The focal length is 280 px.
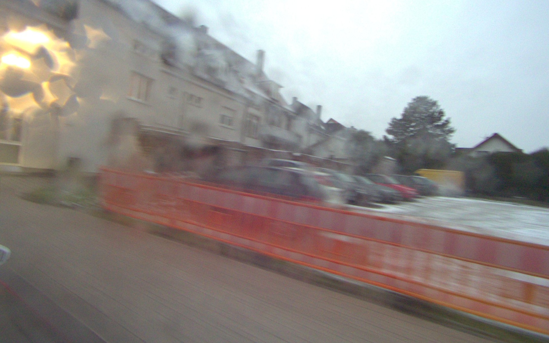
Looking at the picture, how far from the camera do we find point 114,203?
6182mm

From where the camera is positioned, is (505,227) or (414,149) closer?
(505,227)

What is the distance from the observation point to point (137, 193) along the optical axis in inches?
226

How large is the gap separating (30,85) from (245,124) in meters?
13.3

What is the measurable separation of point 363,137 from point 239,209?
2070 cm

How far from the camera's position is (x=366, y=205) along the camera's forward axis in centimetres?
1388

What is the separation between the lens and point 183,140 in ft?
33.3

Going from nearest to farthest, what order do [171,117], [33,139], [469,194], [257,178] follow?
[257,178] < [33,139] < [171,117] < [469,194]

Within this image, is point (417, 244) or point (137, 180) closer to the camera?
point (417, 244)

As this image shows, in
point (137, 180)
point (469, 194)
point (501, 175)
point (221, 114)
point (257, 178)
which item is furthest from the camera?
point (469, 194)

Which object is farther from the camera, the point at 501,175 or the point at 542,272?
the point at 501,175

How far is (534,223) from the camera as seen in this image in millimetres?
12502

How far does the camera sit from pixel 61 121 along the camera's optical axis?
12.3 m

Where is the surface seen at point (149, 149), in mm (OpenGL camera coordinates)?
(-3840, 853, -8549)

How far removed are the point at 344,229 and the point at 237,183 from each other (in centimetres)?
196

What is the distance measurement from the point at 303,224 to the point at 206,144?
760cm

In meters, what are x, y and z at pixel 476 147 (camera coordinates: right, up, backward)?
(28.97, 4.42, -40.76)

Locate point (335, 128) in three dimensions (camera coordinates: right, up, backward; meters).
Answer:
(10.53, 8.58, -49.44)

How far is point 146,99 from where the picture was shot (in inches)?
636

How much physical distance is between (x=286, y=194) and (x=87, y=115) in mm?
12621

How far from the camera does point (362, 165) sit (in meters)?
23.7

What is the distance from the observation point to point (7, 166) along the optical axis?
1153cm

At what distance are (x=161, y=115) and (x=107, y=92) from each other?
325 centimetres
